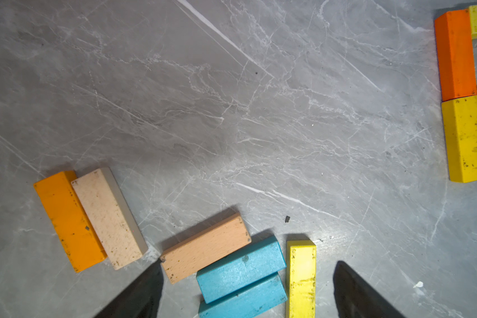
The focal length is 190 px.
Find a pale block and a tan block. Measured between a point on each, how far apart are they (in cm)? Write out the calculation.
Pale block: at (111, 220), depth ≈ 17.8 cm
Tan block: at (205, 247), depth ≈ 18.8 cm
Gap in the image plane ≈ 9.1 cm
Depth gap = 18.8 - 17.8 = 1.0 cm
Total distance = sqrt(gap in the image plane^2 + depth gap^2) = sqrt(9.1^2 + 1.0^2) = 9.2 cm
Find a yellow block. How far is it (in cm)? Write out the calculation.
Pixel: (301, 286)
Opposite edges: (286, 286), (315, 287)
Size in the image = sqrt((315 - 286)^2 + (287 - 286)^2) = 29 px
Real size ≈ 3.2 cm
Depth = focal length * real size / size in the image = 190 * 3.2 / 29 = 21.0 cm
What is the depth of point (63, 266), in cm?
18.9
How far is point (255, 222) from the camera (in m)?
0.208
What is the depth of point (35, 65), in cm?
18.1
